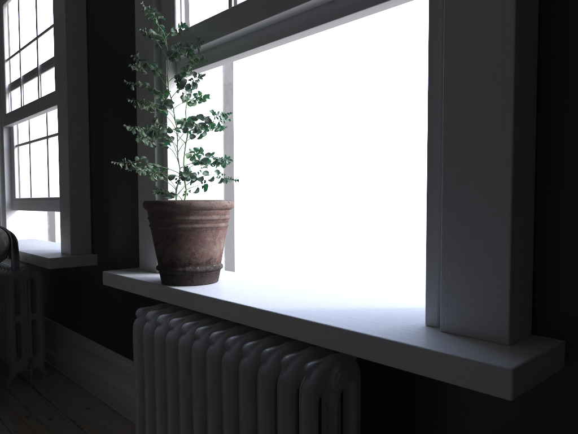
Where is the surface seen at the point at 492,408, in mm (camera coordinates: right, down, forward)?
(546, 488, 1343)

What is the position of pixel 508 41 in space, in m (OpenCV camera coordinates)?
(0.50, -0.42, 1.14)

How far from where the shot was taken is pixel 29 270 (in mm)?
3467

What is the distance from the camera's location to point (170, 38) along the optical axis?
7.43 ft

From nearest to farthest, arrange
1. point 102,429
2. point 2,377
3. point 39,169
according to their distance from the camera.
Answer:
1. point 102,429
2. point 2,377
3. point 39,169

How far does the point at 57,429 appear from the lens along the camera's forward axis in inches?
109

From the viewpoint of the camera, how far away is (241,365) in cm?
151

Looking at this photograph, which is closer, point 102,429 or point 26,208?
point 102,429

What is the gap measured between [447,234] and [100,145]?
2.50 m

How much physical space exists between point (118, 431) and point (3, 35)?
11.3 feet

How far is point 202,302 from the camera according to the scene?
5.95 feet

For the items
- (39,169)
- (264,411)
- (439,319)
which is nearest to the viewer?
(439,319)

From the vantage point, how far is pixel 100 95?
3.10 meters

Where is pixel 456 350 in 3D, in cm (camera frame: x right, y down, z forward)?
(38, 28, 113)

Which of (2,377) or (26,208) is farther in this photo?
(26,208)

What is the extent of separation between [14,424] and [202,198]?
169cm

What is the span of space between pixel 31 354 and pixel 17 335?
17 centimetres

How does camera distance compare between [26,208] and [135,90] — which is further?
[26,208]

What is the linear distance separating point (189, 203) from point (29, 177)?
9.20ft

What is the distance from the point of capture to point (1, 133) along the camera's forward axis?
4.37m

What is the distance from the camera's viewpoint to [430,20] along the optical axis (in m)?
1.32

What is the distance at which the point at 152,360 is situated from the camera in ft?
6.44

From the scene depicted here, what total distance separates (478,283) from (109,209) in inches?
95.9
